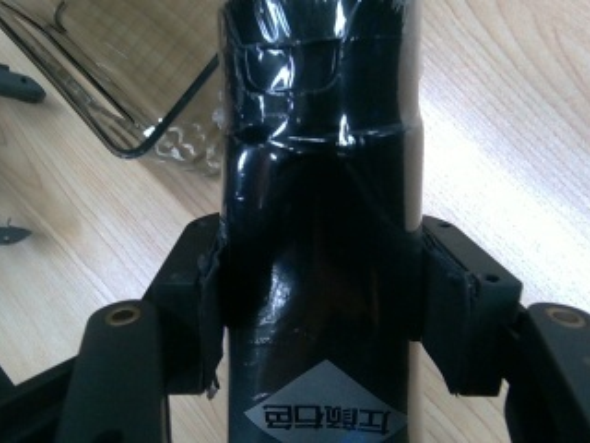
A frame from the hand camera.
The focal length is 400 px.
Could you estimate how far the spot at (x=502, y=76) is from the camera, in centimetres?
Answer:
18.3 centimetres
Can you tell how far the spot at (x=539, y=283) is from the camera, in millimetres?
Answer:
178 millimetres
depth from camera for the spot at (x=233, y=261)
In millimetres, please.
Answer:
78 millimetres
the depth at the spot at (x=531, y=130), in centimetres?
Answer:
18.0 centimetres
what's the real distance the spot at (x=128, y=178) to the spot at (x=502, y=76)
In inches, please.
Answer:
7.8 inches
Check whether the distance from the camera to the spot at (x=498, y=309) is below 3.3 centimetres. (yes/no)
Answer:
no
